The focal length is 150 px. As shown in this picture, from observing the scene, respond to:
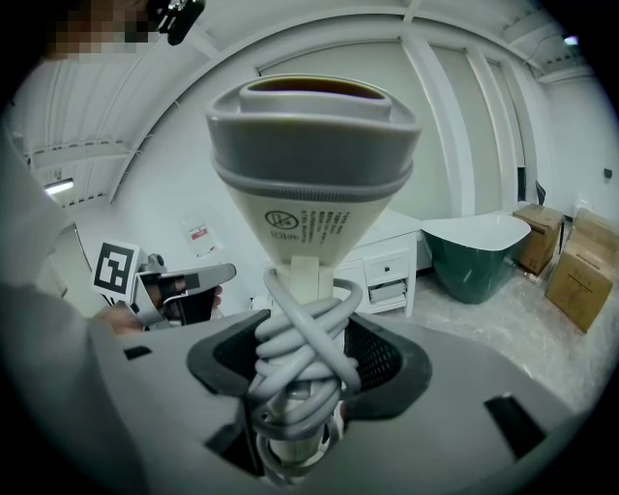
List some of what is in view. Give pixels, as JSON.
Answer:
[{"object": "grey cord", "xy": [300, 358]}]

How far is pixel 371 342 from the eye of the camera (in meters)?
0.071

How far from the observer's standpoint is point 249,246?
146.1 cm

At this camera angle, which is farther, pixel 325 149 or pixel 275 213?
pixel 275 213

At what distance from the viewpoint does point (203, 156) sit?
1.159m

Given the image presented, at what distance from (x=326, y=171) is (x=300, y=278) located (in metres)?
0.067

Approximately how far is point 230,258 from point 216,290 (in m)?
1.553

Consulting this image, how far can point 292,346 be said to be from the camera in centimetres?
7.5

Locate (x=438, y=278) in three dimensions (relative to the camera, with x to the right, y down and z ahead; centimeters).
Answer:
(129.8, 35.0, 117.9)

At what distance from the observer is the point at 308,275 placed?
9.4cm

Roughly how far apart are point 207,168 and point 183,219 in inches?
22.70

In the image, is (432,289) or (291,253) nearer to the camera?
(291,253)

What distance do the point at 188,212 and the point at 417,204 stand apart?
2.360 metres

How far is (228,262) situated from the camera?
5.075 feet

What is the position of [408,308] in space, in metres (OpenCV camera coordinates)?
(0.759, 0.498, 0.950)

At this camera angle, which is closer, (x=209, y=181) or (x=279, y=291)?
(x=279, y=291)

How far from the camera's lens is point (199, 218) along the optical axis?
1.330 m

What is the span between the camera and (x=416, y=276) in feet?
4.349
